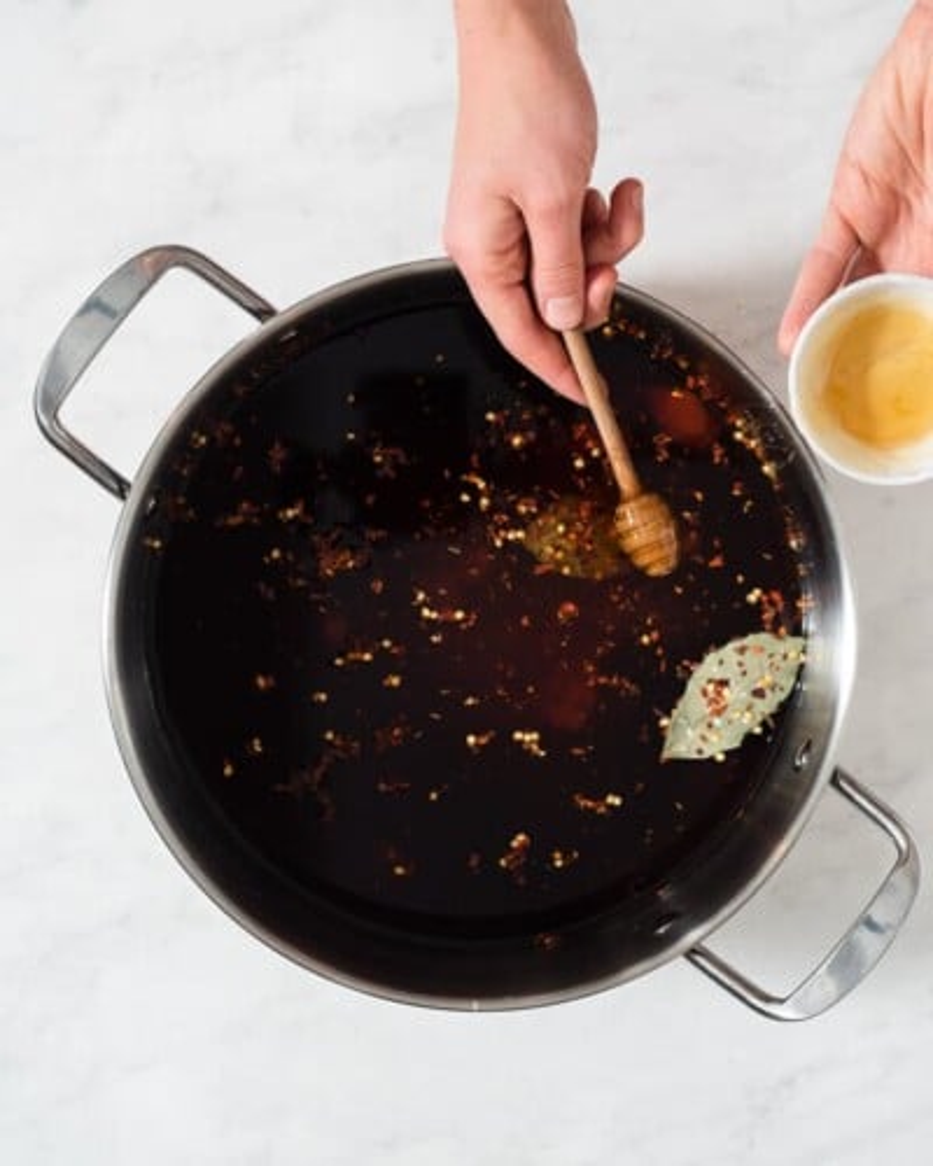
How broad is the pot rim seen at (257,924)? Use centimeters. 31.2
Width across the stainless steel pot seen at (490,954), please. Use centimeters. 31.6
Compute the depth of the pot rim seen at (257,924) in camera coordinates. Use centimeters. 84.7
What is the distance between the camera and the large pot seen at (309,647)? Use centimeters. 87.5
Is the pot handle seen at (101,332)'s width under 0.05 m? no
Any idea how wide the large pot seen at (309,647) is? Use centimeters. 31.8
